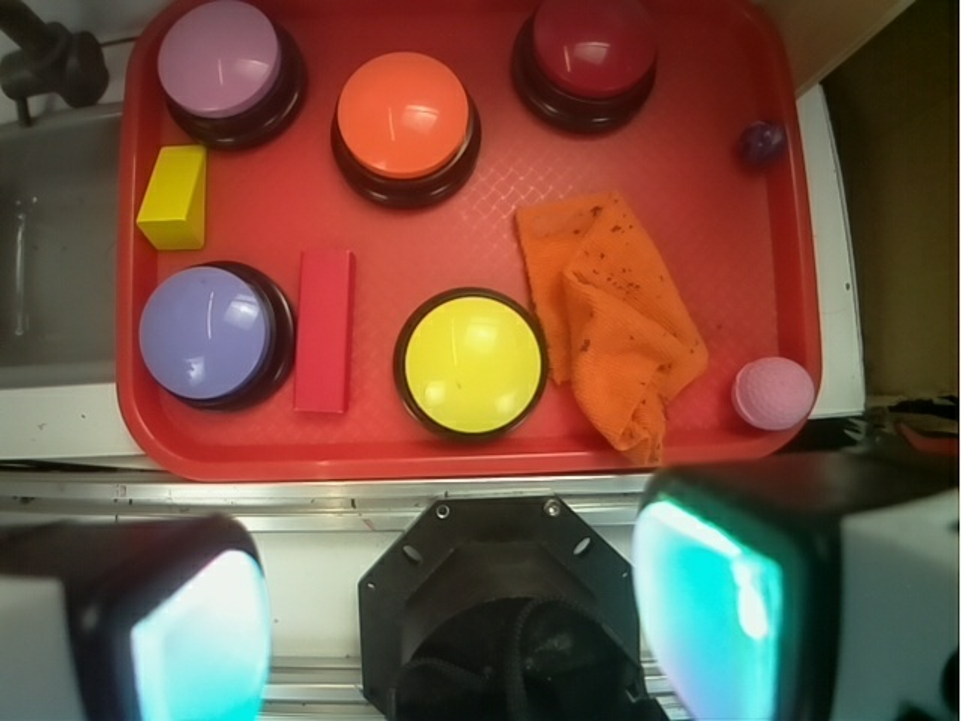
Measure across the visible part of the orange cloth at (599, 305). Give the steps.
Physical span: about 14.0 cm
Opposite edges: (549, 204), (664, 433)
Span in pixels = sqrt((664 - 549)^2 + (433 - 204)^2) = 256 px
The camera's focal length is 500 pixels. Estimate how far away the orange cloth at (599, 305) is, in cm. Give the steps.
Depth = focal length * physical span / span in pixels = 500 * 14.0 / 256 = 27.3 cm
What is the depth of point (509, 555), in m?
0.241
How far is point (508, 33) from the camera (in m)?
0.293
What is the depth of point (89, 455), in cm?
27.9
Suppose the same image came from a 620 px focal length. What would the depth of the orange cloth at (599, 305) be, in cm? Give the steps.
Depth = focal length * physical span / span in pixels = 620 * 14.0 / 256 = 33.9 cm
